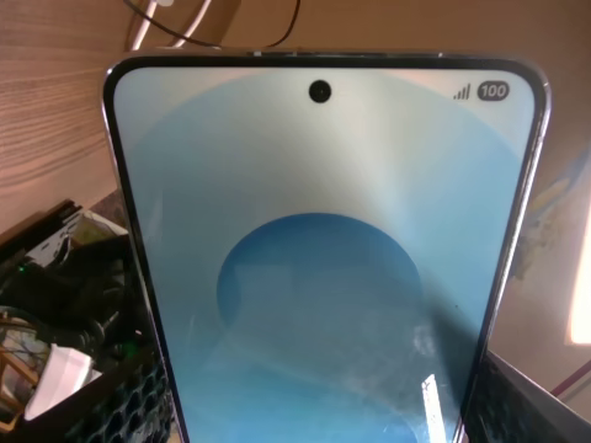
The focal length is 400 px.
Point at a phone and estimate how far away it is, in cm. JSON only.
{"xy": [326, 170], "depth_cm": 6.8}
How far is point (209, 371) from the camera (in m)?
0.087
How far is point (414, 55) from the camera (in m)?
0.061
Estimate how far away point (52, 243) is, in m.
0.523
